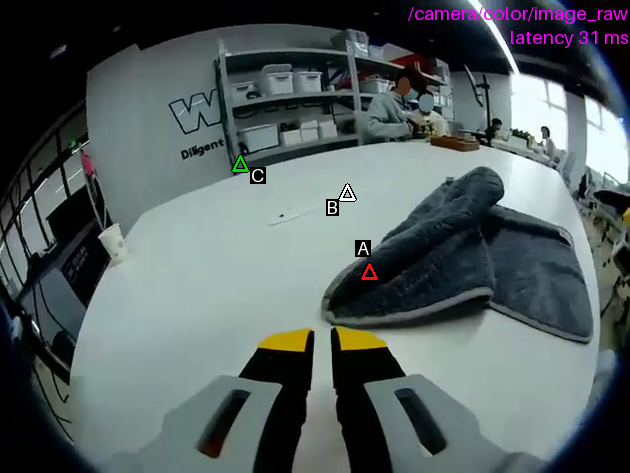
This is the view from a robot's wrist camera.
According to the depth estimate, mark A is 20 centimetres from the camera.
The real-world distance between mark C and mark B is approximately 163 centimetres.
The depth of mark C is 177 centimetres.
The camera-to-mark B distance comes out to 48 centimetres.
